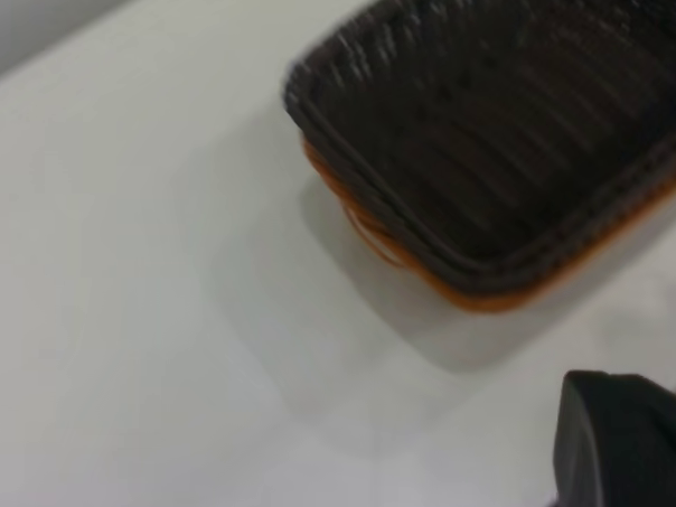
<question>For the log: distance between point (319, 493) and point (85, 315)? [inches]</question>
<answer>Straight line: 7.9 inches.</answer>
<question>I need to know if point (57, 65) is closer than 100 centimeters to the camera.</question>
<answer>Yes.</answer>
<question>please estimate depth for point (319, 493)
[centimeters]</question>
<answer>About 40.9 centimeters from the camera.</answer>
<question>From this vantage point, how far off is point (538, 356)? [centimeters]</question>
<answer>About 44.0 centimeters from the camera.</answer>
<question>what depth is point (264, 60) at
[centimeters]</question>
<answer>Roughly 55.8 centimeters from the viewpoint.</answer>
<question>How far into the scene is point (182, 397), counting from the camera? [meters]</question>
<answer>I'd estimate 0.442 meters.</answer>
